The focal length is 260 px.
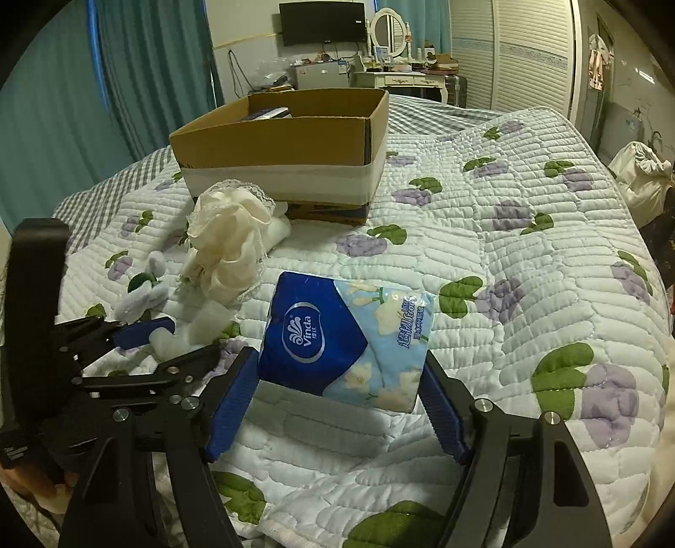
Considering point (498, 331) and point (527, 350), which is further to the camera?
point (498, 331)

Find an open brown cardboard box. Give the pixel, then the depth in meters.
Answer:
(287, 143), 0.196 meters

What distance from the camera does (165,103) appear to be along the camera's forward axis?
1353 mm

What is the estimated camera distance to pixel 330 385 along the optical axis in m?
0.10

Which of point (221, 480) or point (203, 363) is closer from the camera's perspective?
point (221, 480)

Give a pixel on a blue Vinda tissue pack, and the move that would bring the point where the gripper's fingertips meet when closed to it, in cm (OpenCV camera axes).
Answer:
(346,339), offset (0.3, -1.4, -2.6)

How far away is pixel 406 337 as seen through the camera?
3.95 inches

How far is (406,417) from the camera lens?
133mm

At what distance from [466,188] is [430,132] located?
222 millimetres

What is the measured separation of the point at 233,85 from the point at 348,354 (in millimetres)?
2271

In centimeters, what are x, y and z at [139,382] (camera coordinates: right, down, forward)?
(-10.3, 5.2, 9.9)

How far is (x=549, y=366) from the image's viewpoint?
9.7 centimetres

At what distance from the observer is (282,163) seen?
0.21 m

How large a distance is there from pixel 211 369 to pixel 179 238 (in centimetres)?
19.7

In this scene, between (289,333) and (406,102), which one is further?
(406,102)

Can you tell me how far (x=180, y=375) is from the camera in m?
0.12

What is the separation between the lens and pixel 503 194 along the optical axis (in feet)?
0.74

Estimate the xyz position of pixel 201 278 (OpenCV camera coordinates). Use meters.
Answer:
(-0.117, -0.004, 0.202)

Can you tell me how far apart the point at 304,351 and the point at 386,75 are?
7.144 feet

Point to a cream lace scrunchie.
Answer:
(230, 249)
